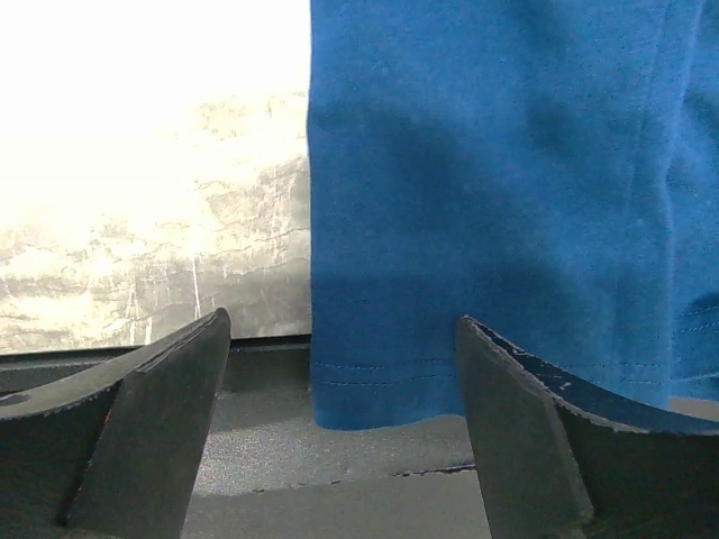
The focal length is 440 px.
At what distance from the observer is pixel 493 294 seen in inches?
5.66

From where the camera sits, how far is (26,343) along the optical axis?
0.14m

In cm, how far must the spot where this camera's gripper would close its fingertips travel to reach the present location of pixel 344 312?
0.5

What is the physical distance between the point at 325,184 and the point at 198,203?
0.133 ft

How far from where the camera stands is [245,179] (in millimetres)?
138

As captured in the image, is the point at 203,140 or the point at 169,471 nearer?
the point at 169,471

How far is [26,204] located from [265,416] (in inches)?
4.13

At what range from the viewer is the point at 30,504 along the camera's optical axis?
0.209ft

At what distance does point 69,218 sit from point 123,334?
0.04 meters

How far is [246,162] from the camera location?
0.446 feet

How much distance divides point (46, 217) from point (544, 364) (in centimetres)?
14.6

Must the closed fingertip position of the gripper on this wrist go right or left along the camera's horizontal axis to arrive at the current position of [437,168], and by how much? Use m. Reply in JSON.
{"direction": "right", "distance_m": 0.030}

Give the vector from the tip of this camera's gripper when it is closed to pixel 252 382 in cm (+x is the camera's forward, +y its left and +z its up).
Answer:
(1.1, 3.3, -2.3)

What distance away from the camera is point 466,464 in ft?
0.61

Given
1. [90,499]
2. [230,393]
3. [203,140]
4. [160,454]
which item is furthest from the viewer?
[230,393]

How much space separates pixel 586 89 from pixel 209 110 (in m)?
0.11

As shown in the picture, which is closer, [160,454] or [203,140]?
[160,454]

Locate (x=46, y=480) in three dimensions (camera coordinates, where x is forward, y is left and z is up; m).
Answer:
(0.064, 0.046, -0.031)

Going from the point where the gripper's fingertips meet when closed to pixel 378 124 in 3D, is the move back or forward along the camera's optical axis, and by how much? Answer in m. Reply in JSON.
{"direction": "back", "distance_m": 0.021}

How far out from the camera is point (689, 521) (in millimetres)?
48

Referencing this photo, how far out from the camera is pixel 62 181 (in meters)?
0.13

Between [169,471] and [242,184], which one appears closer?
[169,471]

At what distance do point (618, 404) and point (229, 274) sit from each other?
0.381 feet

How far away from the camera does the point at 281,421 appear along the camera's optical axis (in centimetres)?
16.7

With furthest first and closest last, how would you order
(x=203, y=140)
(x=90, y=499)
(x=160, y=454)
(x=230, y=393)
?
(x=230, y=393)
(x=203, y=140)
(x=160, y=454)
(x=90, y=499)

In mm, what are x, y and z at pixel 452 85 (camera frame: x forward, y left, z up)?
(128, -28, 54)

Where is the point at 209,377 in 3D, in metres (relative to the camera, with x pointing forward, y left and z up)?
(0.130, 0.044, -0.031)
